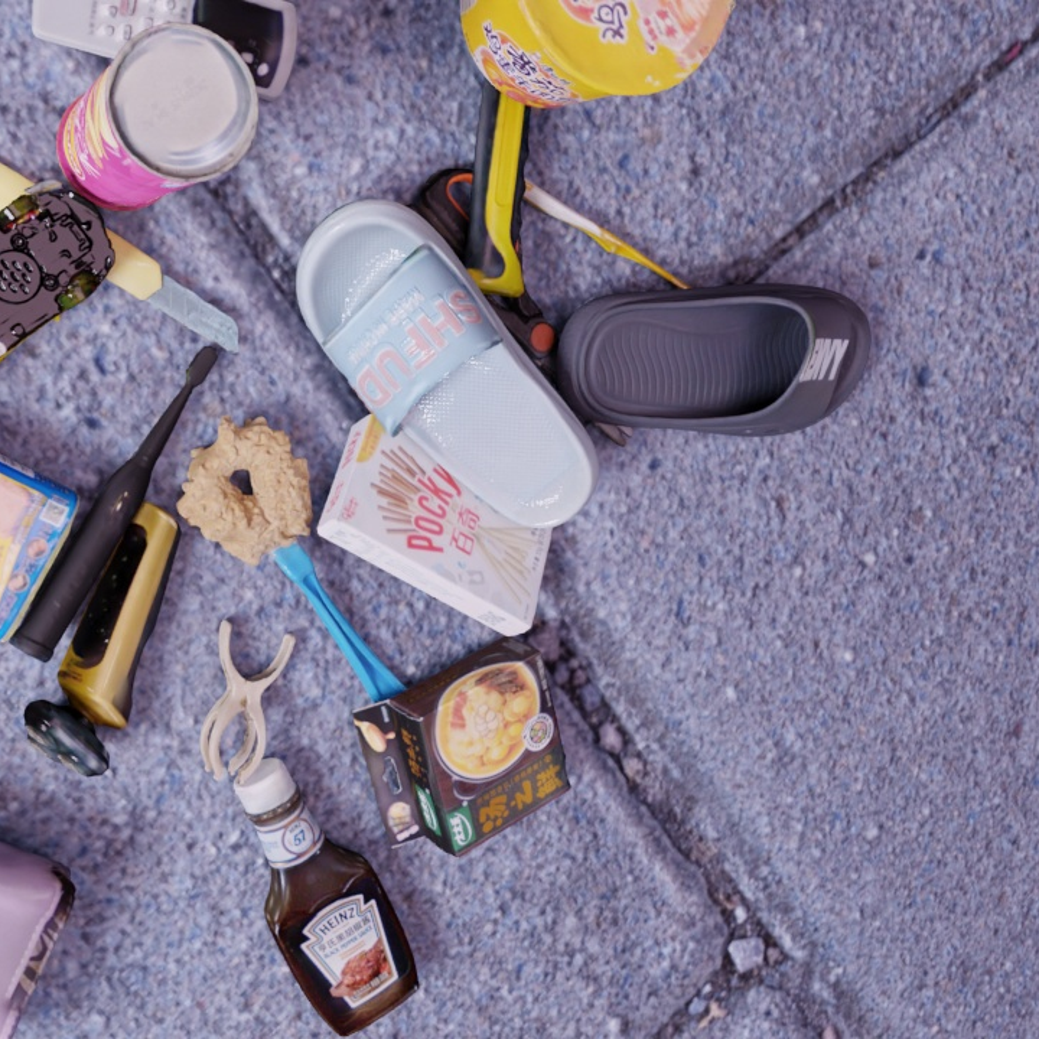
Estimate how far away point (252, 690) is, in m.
0.830
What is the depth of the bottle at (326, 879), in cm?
88.3
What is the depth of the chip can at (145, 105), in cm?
68.3
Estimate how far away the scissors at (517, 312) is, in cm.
87.6
